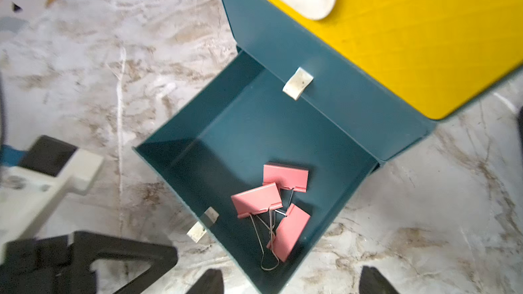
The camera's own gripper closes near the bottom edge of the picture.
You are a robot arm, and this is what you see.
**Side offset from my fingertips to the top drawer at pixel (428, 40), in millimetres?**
Right 52 millimetres

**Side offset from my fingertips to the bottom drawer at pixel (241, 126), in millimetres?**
Left 68 millimetres

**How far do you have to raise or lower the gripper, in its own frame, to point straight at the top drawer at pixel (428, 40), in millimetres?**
Up 85 millimetres

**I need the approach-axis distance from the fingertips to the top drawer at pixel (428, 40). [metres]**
0.035 metres

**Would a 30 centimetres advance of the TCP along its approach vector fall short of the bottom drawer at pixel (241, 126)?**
Nope

